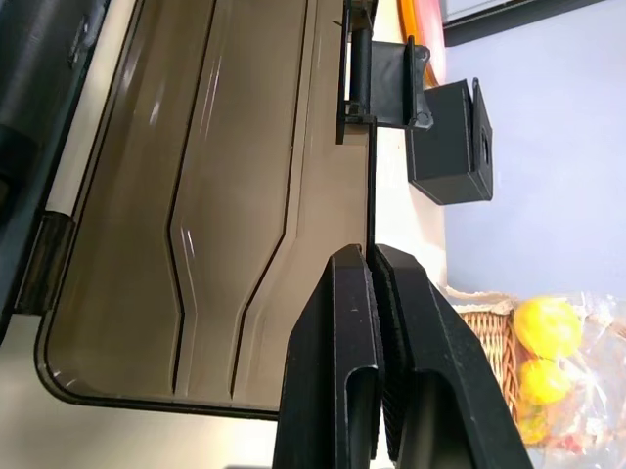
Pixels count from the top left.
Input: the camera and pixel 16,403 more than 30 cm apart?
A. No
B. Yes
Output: A
